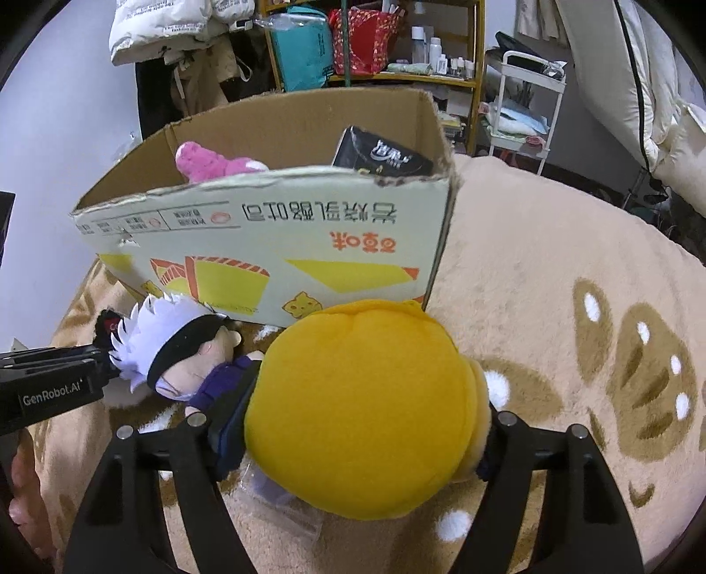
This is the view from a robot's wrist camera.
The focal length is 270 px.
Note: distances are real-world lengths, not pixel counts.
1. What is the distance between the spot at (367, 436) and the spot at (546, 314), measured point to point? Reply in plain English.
A straight line from the spot at (367, 436) to the spot at (546, 314) would be 17.3cm long.
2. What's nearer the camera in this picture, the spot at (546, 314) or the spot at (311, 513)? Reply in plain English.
Looking at the spot at (546, 314) and the spot at (311, 513), the camera sits closer to the spot at (311, 513).
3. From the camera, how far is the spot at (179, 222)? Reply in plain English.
The estimated depth of the spot at (179, 222) from the camera is 10.0cm.
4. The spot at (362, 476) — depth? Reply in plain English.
The z-distance from the camera to the spot at (362, 476) is 6.3cm.
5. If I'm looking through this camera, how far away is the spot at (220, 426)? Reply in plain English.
From the lens, the spot at (220, 426) is about 7.0cm away.
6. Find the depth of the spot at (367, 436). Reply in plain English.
The depth at the spot at (367, 436) is 6.8cm.
